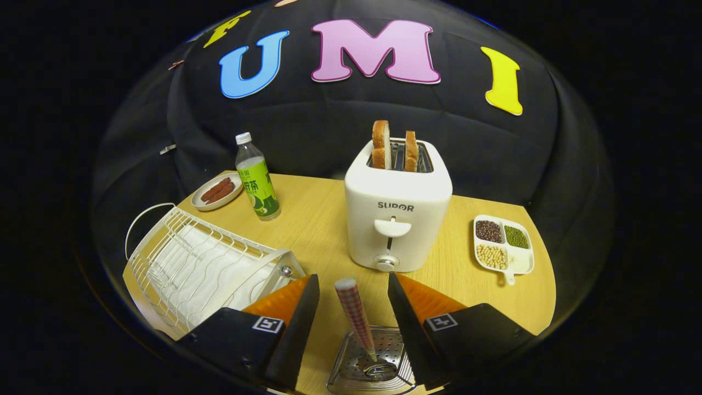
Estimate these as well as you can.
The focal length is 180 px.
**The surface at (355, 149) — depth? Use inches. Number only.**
19.9

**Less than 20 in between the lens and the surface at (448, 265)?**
yes

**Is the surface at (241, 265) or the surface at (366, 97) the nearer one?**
surface at (241, 265)

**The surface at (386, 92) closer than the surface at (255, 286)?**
no

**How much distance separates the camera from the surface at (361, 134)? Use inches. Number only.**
18.5

